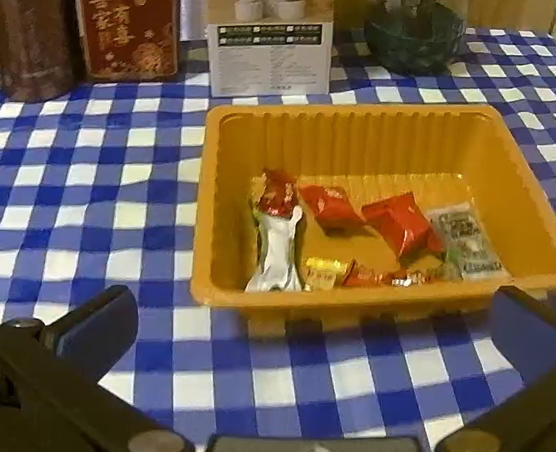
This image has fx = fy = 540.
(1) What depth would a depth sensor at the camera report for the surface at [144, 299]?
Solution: 40.4 centimetres.
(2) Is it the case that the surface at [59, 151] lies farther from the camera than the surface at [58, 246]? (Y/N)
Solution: Y.
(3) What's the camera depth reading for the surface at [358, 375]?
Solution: 36.6 centimetres.
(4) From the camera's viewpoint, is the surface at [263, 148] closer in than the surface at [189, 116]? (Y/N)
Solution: Y.
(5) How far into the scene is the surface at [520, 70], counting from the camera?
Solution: 64.7 centimetres.
